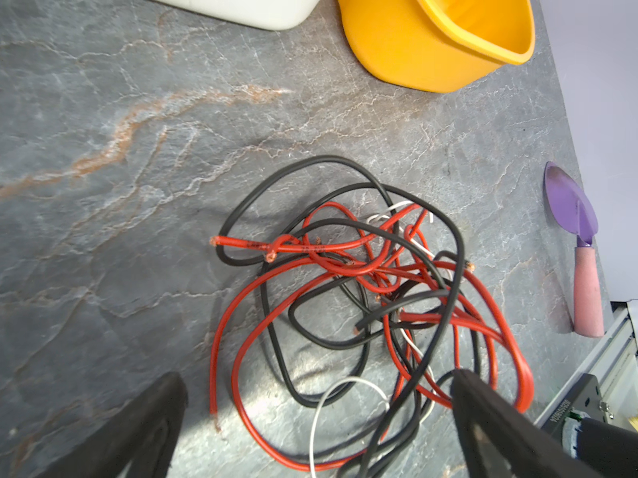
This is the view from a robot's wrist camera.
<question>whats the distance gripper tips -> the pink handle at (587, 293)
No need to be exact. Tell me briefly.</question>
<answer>40 cm in a straight line.</answer>
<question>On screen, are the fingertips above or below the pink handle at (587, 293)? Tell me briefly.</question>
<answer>In the picture, the fingertips are below the pink handle at (587, 293).</answer>
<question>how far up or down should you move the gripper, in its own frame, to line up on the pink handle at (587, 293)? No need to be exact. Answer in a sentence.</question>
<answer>It's 11 cm down.</answer>
